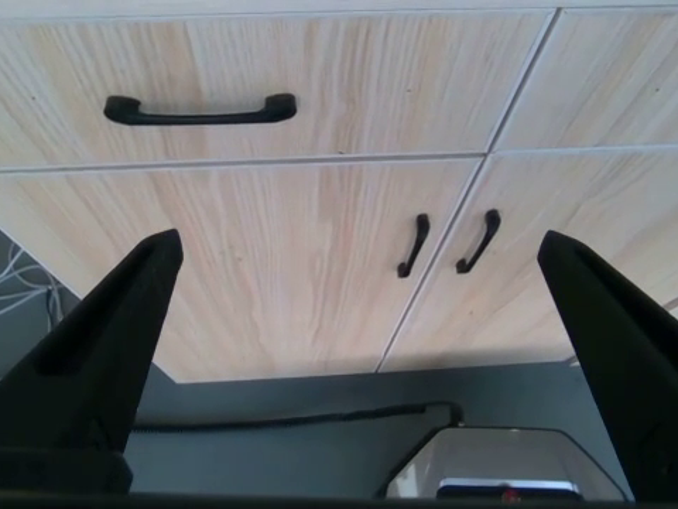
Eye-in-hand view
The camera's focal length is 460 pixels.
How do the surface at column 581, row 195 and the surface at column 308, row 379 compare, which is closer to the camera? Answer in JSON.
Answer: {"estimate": "surface at column 581, row 195"}
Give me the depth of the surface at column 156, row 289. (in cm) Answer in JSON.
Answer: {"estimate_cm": 11.1}
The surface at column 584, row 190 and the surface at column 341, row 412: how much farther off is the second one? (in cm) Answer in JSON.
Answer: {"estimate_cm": 55.7}
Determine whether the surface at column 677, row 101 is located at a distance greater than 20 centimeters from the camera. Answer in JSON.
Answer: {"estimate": true}
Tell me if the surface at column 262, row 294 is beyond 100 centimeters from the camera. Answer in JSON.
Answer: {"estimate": false}
